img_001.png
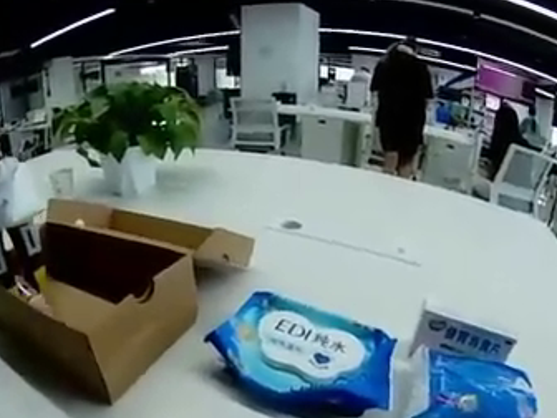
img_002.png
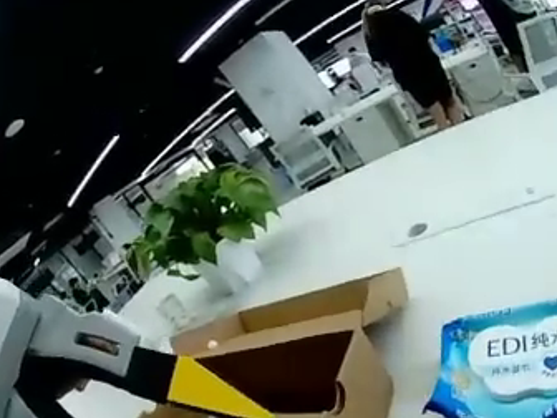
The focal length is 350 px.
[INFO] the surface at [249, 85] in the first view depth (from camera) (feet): 19
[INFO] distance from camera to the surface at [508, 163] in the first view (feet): 7
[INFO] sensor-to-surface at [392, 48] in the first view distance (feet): 9
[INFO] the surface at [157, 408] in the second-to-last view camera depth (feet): 1
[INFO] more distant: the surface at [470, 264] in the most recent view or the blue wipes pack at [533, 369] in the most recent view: surface at [470, 264] in the most recent view
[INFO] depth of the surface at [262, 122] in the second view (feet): 19
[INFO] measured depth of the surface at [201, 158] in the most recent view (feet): 19
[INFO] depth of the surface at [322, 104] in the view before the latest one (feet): 18
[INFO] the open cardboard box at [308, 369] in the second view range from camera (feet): 1
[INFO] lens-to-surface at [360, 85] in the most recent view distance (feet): 17
